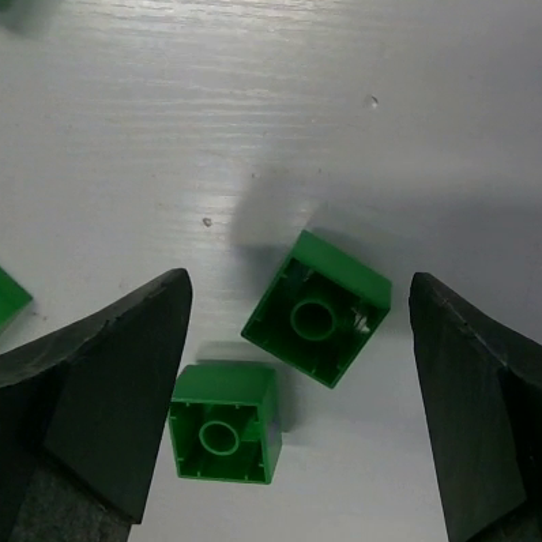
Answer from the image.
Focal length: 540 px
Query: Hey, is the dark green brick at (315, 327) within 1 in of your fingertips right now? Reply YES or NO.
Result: YES
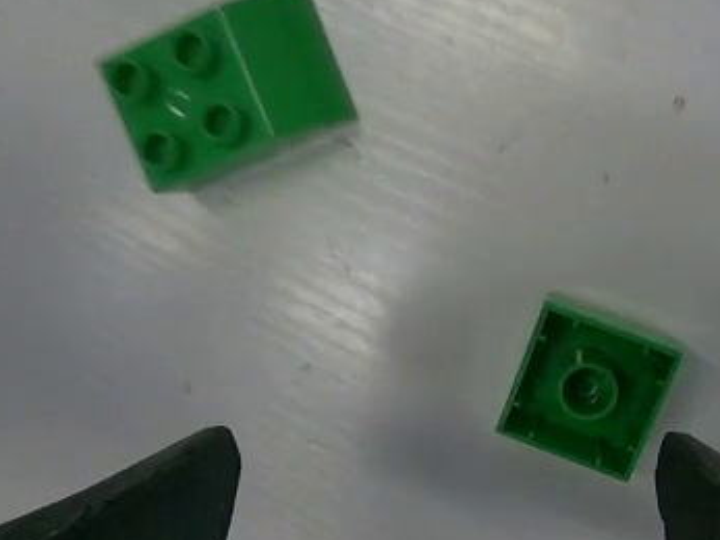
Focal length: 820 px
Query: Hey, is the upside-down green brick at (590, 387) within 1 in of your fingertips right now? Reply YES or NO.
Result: NO
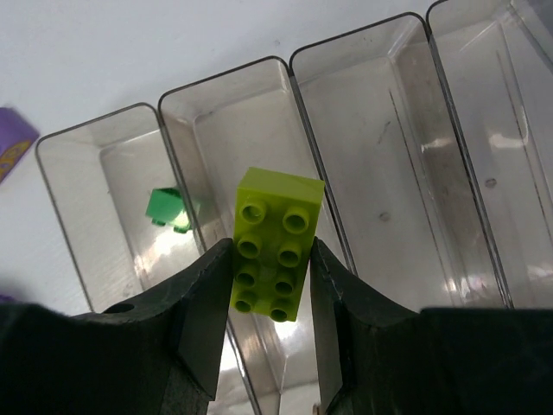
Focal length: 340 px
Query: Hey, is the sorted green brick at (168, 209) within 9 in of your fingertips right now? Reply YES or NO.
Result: YES
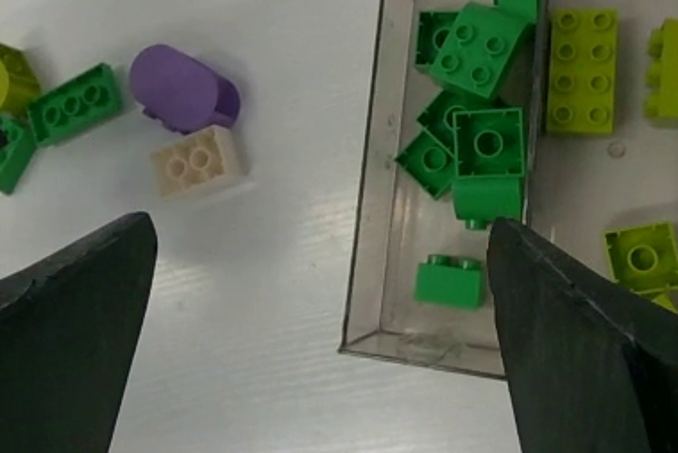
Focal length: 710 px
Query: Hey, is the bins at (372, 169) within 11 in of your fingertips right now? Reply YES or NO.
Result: YES
